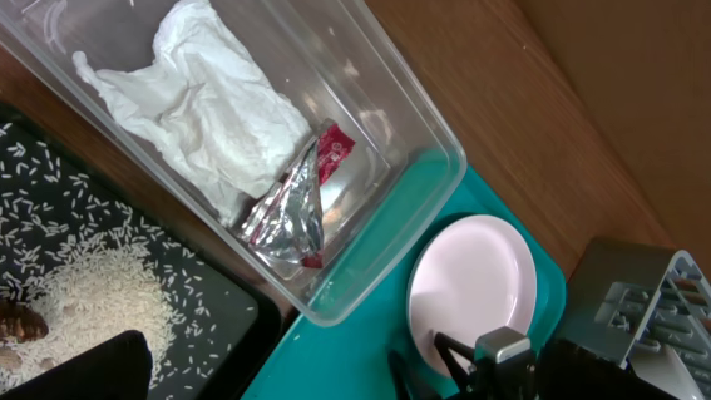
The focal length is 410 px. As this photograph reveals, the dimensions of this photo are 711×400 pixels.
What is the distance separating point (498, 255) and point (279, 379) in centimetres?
28.8

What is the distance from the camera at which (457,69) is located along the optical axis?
467 mm

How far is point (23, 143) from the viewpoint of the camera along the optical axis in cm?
28.5

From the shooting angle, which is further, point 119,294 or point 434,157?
point 434,157

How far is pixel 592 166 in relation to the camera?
0.580 meters

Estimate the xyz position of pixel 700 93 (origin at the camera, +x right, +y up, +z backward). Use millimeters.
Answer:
(382, 118, -458)

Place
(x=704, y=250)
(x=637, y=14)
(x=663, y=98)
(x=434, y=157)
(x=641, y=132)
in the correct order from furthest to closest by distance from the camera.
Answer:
(x=704, y=250), (x=641, y=132), (x=663, y=98), (x=637, y=14), (x=434, y=157)

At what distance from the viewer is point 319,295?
14.83 inches

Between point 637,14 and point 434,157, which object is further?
point 637,14

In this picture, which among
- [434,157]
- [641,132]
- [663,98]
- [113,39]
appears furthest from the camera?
[641,132]

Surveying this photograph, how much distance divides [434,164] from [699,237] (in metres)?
0.519

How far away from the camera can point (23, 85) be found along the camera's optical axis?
28.8cm

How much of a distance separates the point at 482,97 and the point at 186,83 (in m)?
0.329

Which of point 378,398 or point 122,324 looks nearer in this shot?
point 122,324

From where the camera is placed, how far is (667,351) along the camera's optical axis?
53.7 centimetres

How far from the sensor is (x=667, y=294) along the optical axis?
1.902ft

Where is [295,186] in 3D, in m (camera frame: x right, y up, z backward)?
(-0.050, 0.011, -0.335)

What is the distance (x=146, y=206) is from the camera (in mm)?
324

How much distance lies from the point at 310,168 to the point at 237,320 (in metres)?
0.149

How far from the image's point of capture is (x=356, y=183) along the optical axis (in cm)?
40.6

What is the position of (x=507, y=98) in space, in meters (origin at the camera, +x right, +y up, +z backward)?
(0.185, 0.124, -0.503)

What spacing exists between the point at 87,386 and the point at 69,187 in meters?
0.285

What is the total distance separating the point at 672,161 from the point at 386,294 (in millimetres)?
438
